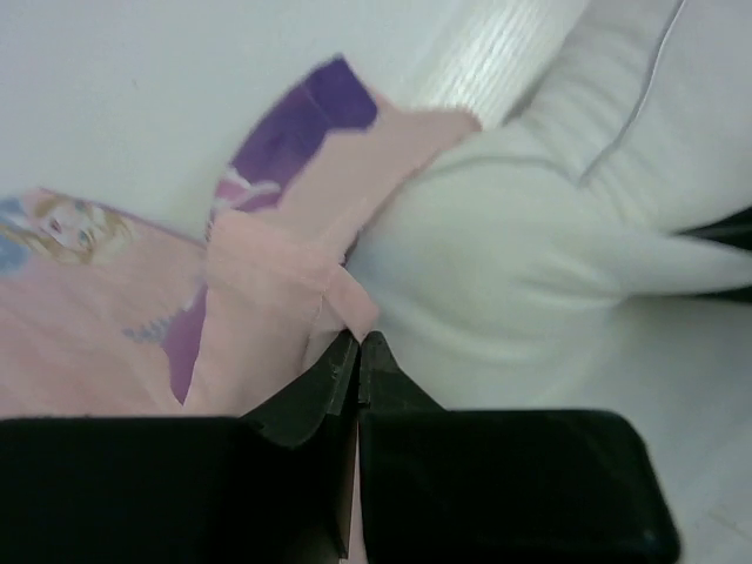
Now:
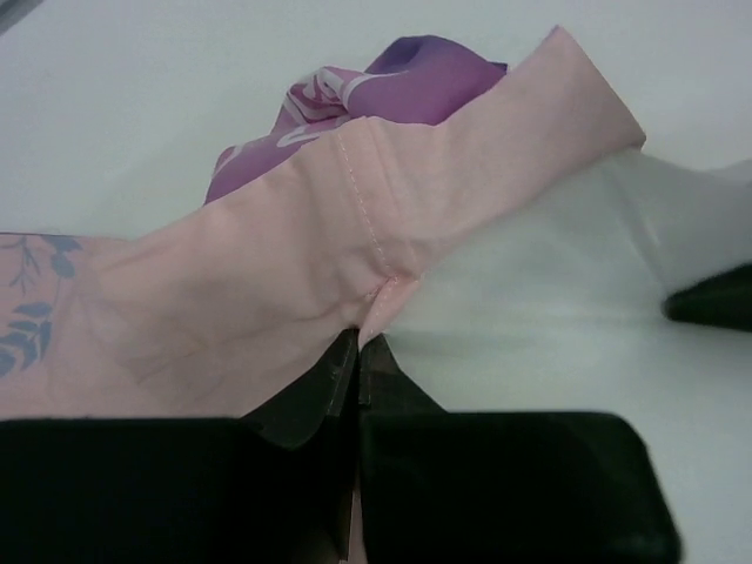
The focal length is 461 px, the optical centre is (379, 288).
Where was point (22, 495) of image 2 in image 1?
on the gripper
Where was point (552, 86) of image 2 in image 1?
out of view
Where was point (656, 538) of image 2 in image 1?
on the gripper
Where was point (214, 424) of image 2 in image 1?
on the gripper
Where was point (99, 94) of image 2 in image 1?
out of view
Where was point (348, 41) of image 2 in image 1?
out of view
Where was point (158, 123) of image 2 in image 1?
out of view
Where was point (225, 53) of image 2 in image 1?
out of view
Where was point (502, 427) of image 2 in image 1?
on the gripper
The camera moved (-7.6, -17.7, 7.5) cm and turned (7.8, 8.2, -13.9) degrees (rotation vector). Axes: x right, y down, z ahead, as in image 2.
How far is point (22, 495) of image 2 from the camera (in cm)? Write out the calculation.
In image 1: it moves with the camera, so can't triangulate
Depth by eye: about 3.1 cm
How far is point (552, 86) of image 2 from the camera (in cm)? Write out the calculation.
In image 1: out of view, so can't triangulate
Depth by eye: about 14.6 cm
